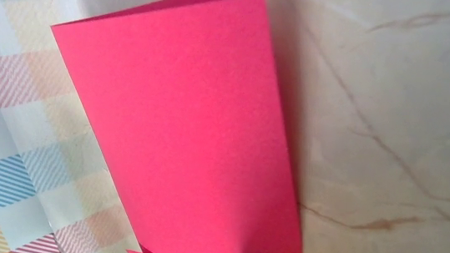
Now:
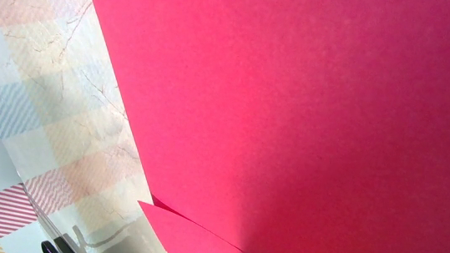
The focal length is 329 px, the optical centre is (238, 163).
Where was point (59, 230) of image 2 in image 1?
out of view
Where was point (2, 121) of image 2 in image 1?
[39, 178]
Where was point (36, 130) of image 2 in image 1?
[64, 190]
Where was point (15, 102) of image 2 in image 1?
[49, 167]
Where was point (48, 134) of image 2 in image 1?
[73, 193]
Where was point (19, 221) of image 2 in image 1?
out of view
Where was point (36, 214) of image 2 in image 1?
out of view
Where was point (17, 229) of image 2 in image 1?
out of view
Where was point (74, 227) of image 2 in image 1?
out of view
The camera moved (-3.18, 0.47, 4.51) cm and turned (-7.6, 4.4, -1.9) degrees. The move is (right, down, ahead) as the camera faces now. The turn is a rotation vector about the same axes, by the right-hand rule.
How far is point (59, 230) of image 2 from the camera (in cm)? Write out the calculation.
Match in image 1: out of view, so can't triangulate
Depth ≈ 43.6 cm
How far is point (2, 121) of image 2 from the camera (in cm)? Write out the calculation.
Match in image 1: (39, 178)
Lens distortion: small
With the camera's turn undone = (39, 178) rotated by (7.6, -4.4, 1.9) degrees = (2, 126)
Shift in y = 126 - 121 = 5 px, too small to triangulate
Depth ≈ 40.2 cm
